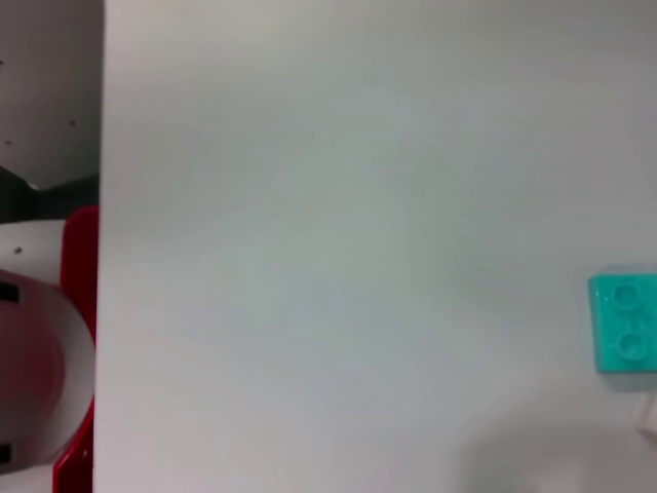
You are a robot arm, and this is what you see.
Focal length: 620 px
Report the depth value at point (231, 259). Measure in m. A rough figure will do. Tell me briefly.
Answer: Point (231, 259) has a depth from the camera of 0.23 m.
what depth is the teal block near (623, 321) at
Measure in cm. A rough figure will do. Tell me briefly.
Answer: In camera coordinates, the teal block near (623, 321) has a depth of 20 cm.
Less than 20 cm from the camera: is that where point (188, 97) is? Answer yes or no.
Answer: no
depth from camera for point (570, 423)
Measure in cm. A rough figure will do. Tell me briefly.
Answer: The camera sees point (570, 423) at a depth of 21 cm.
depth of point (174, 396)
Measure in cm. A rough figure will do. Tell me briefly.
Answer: Measured from the camera, point (174, 396) is 22 cm away.
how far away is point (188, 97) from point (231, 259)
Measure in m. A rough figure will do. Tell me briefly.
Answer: In the real scene, point (231, 259) and point (188, 97) are separated by 0.07 m, point to point.
